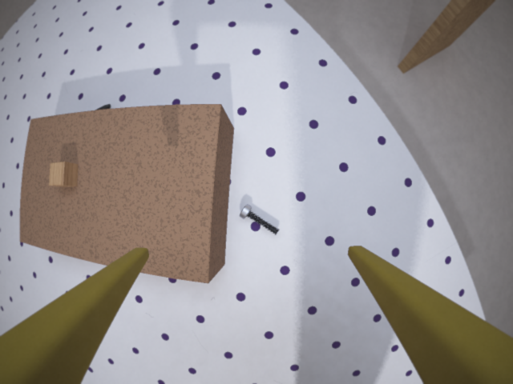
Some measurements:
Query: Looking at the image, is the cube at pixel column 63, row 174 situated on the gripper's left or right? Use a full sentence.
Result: Measured against the claw, the cube at pixel column 63, row 174 lies left.
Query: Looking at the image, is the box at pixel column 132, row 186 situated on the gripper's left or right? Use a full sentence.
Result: Measured against the claw, the box at pixel column 132, row 186 lies left.
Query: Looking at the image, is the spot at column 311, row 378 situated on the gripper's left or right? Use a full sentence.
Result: Measured against the claw, the spot at column 311, row 378 lies right.
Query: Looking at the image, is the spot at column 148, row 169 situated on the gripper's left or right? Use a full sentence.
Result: Measured against the claw, the spot at column 148, row 169 lies left.
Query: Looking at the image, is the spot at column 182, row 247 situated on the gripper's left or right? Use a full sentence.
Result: Measured against the claw, the spot at column 182, row 247 lies left.
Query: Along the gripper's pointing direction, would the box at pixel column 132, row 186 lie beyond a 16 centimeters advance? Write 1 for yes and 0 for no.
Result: 0
